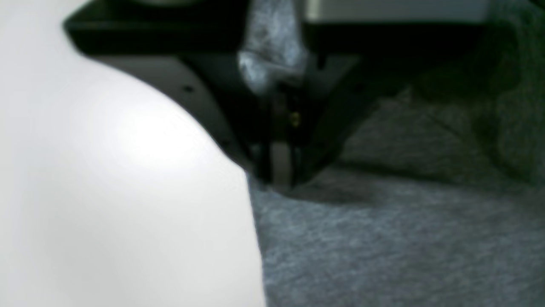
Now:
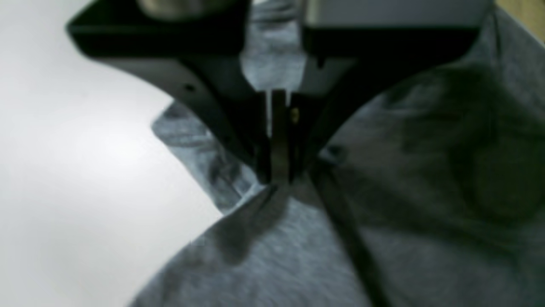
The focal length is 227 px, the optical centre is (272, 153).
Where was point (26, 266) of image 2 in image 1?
[152, 212]
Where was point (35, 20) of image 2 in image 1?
out of view
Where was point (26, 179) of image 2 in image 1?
[123, 117]
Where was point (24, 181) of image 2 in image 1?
[120, 120]
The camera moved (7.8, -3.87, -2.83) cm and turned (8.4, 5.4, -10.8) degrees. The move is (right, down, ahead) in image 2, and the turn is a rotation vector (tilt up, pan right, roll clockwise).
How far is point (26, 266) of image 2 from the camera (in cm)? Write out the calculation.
In image 1: (152, 212)
Lens distortion: too large to triangulate
Estimated depth ≈ 14.8 cm
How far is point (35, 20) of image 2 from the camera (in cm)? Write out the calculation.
In image 1: out of view, so can't triangulate
Estimated depth ≈ 20.8 cm
